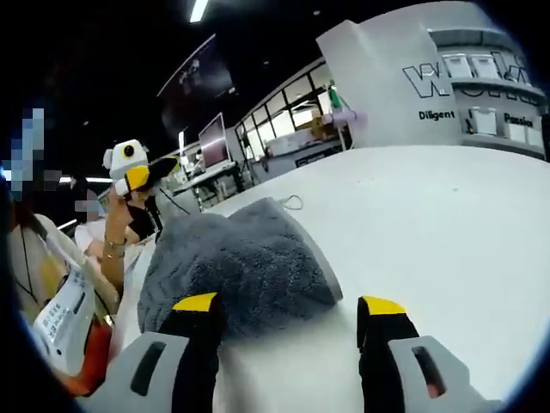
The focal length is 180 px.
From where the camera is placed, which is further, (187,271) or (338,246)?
(338,246)

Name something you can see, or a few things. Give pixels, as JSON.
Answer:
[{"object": "white table", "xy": [448, 231]}]

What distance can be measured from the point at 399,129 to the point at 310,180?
2274 millimetres

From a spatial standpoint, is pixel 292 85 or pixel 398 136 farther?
pixel 292 85

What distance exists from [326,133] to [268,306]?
2.91 metres

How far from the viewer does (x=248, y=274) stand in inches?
5.36

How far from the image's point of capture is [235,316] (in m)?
0.13

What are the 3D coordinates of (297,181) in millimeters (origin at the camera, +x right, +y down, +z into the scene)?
(43, -116, 619)

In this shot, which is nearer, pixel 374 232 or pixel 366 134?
pixel 374 232

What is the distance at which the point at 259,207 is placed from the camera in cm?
22.7

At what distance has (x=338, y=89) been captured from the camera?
223.6 cm

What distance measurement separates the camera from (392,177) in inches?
14.92

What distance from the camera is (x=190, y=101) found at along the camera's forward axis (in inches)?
26.63

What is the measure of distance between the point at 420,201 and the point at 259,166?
112.44 inches

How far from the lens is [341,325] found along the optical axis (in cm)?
12.0

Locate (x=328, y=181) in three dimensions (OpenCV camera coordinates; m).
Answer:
(0.123, -0.093, 0.500)

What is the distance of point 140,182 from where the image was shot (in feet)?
0.55

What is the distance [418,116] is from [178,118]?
8.451 feet
